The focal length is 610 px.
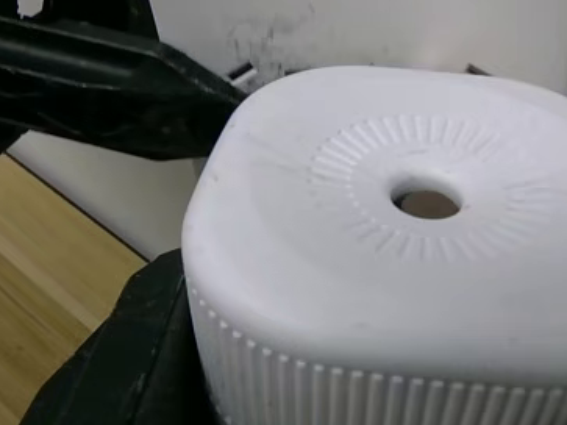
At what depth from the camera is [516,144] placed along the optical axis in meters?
0.081

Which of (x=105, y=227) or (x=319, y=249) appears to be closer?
(x=319, y=249)

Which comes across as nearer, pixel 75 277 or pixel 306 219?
pixel 306 219

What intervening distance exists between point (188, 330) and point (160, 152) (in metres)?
0.063

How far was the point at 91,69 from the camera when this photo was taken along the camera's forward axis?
126mm

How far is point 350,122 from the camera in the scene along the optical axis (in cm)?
8.5

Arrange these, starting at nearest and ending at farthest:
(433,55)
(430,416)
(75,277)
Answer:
(430,416) → (433,55) → (75,277)

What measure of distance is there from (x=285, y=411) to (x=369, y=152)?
3.5 cm

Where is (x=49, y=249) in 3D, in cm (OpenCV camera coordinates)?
(-14.9, 2.4, 41.1)

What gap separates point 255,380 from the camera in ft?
0.214

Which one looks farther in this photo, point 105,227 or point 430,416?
point 105,227

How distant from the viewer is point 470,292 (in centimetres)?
6.1

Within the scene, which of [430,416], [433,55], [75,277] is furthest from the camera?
[75,277]

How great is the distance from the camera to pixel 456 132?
0.273 feet

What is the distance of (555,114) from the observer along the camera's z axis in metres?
0.085

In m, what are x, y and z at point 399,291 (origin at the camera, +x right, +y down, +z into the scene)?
(0.012, 0.008, 0.061)

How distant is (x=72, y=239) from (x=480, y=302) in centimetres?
38.9

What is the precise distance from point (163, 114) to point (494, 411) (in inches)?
3.50

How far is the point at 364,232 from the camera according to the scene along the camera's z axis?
68 mm

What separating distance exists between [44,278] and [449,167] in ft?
1.189

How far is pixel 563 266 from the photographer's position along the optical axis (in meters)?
0.064

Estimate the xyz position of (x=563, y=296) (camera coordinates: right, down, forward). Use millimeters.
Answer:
(29, 9, 61)
